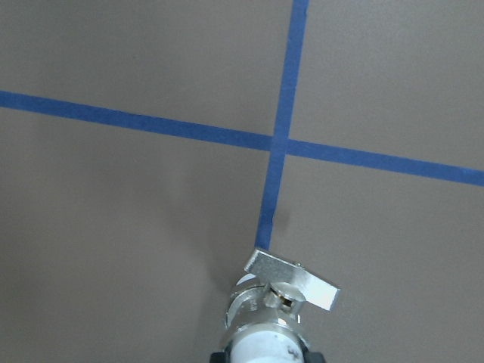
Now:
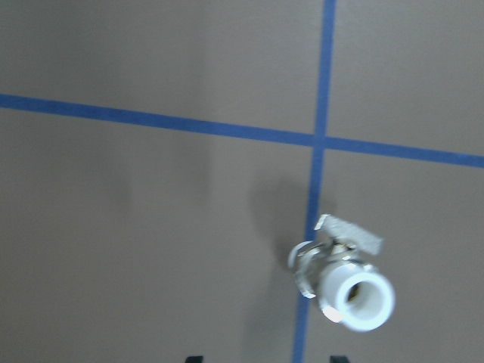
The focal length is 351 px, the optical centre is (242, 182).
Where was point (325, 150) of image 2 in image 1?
[286, 157]
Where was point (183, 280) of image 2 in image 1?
[106, 301]
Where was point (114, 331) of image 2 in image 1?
[29, 350]
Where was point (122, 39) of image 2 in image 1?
[39, 11]
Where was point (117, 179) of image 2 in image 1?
[32, 179]
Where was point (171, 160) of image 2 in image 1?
[95, 160]
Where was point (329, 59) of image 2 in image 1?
[298, 40]
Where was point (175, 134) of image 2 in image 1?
[100, 128]
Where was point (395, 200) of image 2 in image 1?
[373, 223]
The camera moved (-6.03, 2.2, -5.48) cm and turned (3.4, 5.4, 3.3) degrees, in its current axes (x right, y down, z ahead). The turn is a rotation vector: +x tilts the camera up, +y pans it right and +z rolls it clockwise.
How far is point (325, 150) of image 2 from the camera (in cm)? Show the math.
Match in image 1: (286, 157)
Lens distortion: small
With the camera's turn undone = (286, 157) rotated by (-3.4, -5.4, -3.3) degrees = (252, 176)
Shift in x = 252 - 325 = -73 px
Pixels from centre = 252 - 242 = 10 px
Depth = (focal length * move right - pixels from centre * move ahead) / shift = (351 * (-6.03) - 10 * (-5.48)) / (-73) = (-2116.53 - (-54.8)) / (-73) = -2061.73 / (-73) = 28.2 cm
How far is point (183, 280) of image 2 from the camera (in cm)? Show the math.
Match in image 1: (106, 301)
Lens distortion: small
With the camera's turn undone = (106, 301) rotated by (-3.4, -5.4, -3.3) degrees = (71, 340)
Shift in x = 71 - 183 = -112 px
Pixels from centre = 71 - 242 = -171 px
Depth = (focal length * move right - pixels from centre * move ahead) / shift = (351 * (-6.03) - (-171) * (-5.48)) / (-112) = (-2116.53 - 937.08) / (-112) = -3053.61 / (-112) = 27.3 cm
